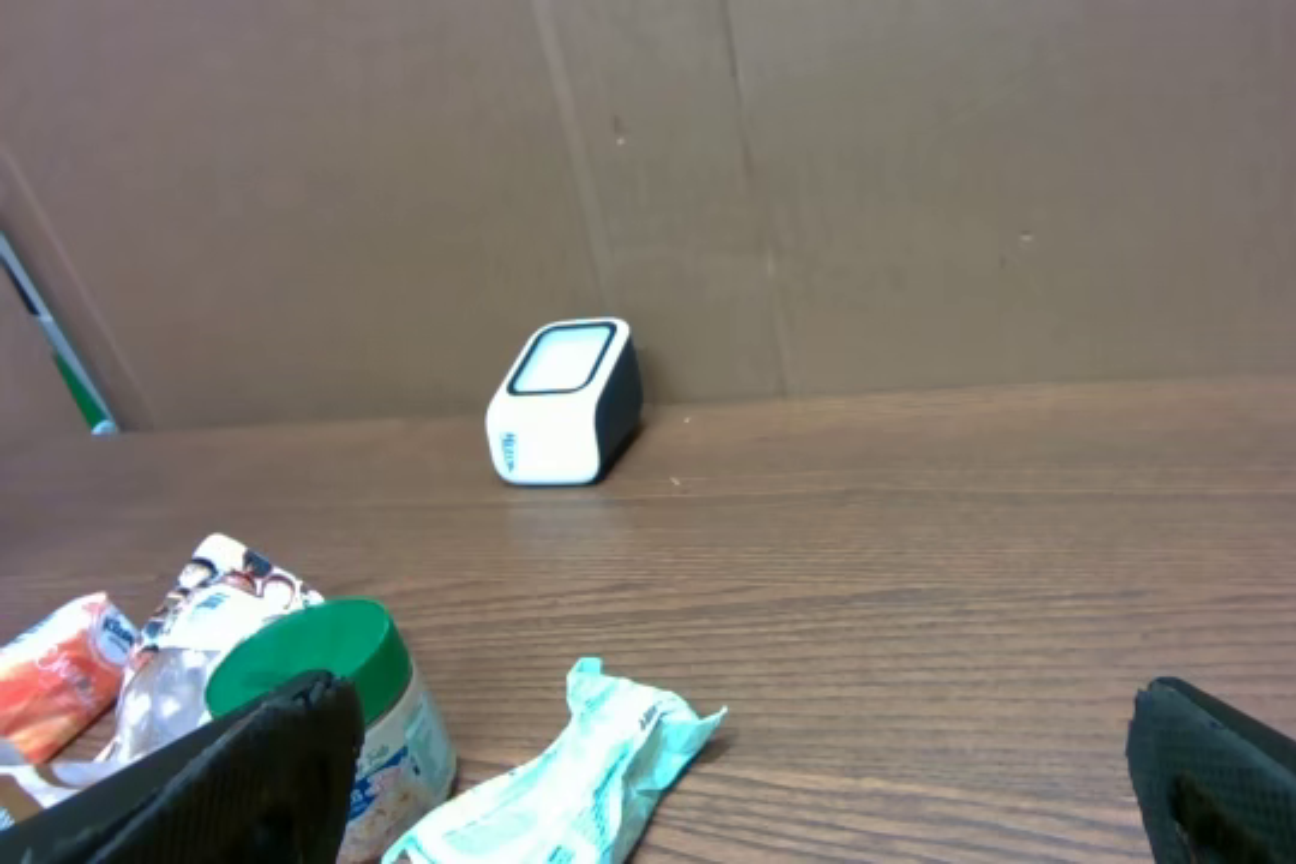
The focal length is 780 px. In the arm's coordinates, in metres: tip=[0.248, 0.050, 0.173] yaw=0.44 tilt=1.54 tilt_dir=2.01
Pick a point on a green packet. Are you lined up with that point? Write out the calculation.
Green packet: at (562, 812)
Where the gripper would land if lowered vertically: below the picture
Gap right in the picture ≈ -0.097 m
Gap up in the picture ≈ 0.118 m
Picture right, in the arm's axes = (cos(yaw), sin(yaw)) = (cos(0.44), sin(0.44)) = (0.905, 0.426)
Picture up, in the arm's axes = (-sin(yaw), cos(yaw)) = (-0.426, 0.905)
Move = gap right × picture right + gap up × picture up = -0.097 × (0.905, 0.426) + 0.118 × (-0.426, 0.905) = (-0.138, 0.065) m
Target = tip + move = (0.248, 0.050) + (-0.138, 0.065) = (0.110, 0.115) m
Length of the move = √((-0.138)² + 0.065²) = 0.153 m
Lined up (within 0.02 m)? 0.153 ≥ 0.02, so no
